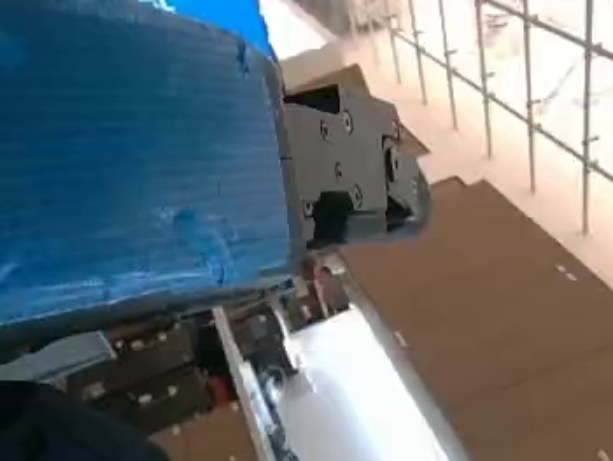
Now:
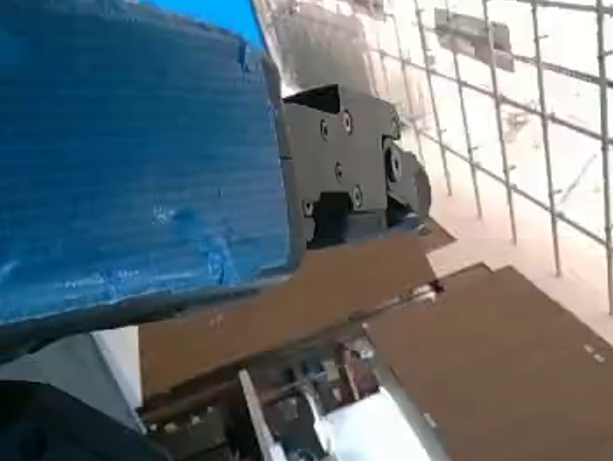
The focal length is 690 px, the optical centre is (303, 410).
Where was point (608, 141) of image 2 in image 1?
[592, 47]
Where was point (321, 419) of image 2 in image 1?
[290, 337]
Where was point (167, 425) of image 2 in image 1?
[133, 342]
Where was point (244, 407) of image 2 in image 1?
[212, 326]
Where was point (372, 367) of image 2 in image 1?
[342, 283]
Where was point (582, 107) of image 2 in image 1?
[566, 10]
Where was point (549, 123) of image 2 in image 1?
[531, 26]
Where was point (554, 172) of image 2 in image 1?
[533, 80]
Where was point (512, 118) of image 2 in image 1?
[492, 20]
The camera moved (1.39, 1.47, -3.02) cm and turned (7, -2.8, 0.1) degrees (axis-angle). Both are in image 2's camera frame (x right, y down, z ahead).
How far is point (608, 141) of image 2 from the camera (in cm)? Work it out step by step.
Match in image 1: (592, 47)
Lens distortion: small
Without the rotation = (592, 47) rotated by (-7, 2.8, -0.1) degrees = (615, 142)
Parallax in x = 615 − 608 = 7 px, too small to triangulate
Depth by eye ≈ 338.5 cm
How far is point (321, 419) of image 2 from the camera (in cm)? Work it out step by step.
Match in image 1: (290, 337)
Lens distortion: small
Without the rotation = (290, 337) rotated by (-7, 2.8, -0.1) degrees = (324, 422)
Parallax in x = 324 − 321 = 3 px, too small to triangulate
Depth by eye ≈ 371.8 cm
